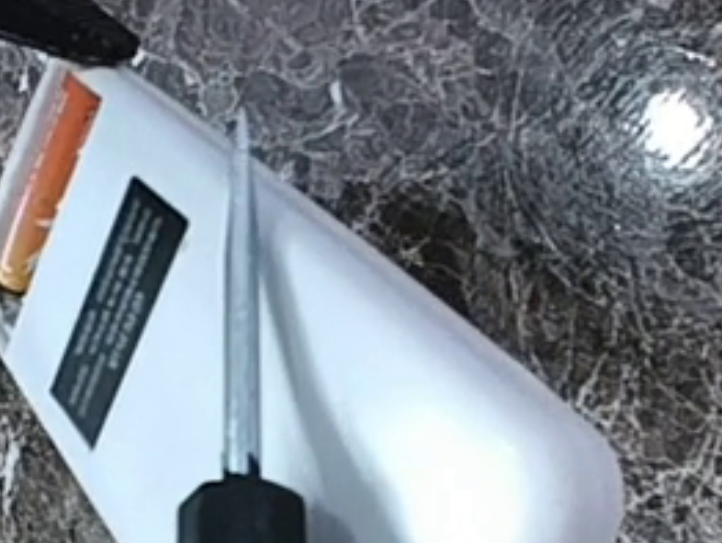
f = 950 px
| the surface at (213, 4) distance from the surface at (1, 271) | 6 inches |
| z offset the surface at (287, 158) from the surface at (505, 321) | 2 inches |
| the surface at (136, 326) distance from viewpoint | 5 inches |
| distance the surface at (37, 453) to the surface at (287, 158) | 5 inches |
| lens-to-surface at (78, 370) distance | 5 inches |
